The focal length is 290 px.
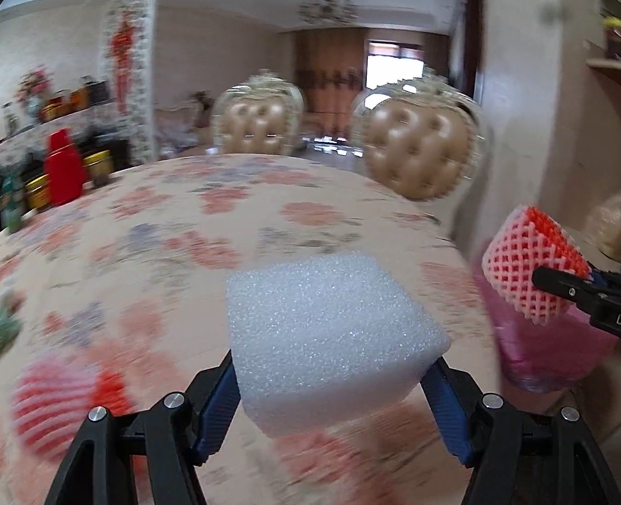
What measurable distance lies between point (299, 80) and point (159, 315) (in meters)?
6.056

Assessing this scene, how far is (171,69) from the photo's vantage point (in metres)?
2.854

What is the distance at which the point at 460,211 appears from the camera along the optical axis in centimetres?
101.9

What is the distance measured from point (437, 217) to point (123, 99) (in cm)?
282.5

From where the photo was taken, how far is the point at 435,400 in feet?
0.268

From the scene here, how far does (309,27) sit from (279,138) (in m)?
4.824

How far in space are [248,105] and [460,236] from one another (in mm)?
1211

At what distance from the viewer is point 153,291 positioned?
11.42 inches

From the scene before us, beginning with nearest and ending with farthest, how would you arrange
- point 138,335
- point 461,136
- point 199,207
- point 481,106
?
point 138,335 < point 199,207 < point 461,136 < point 481,106

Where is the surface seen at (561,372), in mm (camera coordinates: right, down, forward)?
(294, 137, 214)

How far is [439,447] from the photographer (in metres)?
0.140

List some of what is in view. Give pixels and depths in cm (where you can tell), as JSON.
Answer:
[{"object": "net", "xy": [529, 273]}, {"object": "floral tablecloth", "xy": [192, 245], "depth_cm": 38.1}, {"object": "white foam block", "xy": [332, 333], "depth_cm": 8.4}, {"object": "red jug", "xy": [63, 171]}]

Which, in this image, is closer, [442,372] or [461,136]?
[442,372]

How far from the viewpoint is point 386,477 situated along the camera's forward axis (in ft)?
0.417

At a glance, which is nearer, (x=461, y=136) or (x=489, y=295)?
(x=489, y=295)

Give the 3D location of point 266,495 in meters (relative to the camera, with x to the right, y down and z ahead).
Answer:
(-0.030, 0.139, 0.120)

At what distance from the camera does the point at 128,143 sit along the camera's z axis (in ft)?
7.279

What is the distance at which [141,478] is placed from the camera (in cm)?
11.6
